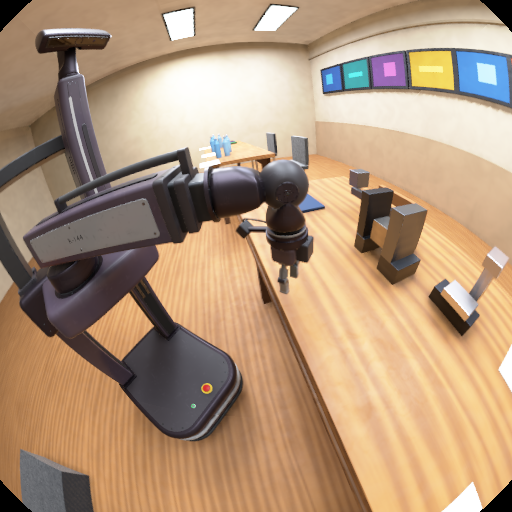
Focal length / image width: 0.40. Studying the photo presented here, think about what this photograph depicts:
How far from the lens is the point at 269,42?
3.134 metres

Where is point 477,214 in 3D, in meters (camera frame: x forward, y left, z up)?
(1.494, -2.880, 0.540)

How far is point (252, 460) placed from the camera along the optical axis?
60.4 centimetres

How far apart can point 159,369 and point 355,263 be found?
0.915 meters

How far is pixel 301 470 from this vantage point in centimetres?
53.5

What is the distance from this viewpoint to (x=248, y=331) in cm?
121.4

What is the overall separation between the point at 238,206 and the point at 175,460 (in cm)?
118.0

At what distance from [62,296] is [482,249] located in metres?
3.332

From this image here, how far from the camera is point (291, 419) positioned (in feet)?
2.488

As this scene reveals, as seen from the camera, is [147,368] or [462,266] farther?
[147,368]

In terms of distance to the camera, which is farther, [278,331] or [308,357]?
[278,331]

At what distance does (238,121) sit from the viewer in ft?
14.271

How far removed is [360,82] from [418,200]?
8.223ft

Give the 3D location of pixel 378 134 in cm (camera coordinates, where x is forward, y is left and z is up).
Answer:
(285.6, -227.0, 225.1)

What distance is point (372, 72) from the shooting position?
2.155 meters

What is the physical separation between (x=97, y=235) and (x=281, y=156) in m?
5.677

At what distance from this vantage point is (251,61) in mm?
3424

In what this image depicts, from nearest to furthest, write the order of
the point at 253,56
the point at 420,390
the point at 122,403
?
the point at 420,390 < the point at 122,403 < the point at 253,56

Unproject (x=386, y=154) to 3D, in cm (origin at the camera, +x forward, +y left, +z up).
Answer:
(287.9, -237.0, 184.4)

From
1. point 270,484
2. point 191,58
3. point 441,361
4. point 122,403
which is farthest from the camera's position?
point 191,58

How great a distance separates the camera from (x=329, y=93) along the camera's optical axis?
3629 millimetres

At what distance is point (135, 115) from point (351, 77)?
4912 mm

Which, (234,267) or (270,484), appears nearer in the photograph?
(270,484)
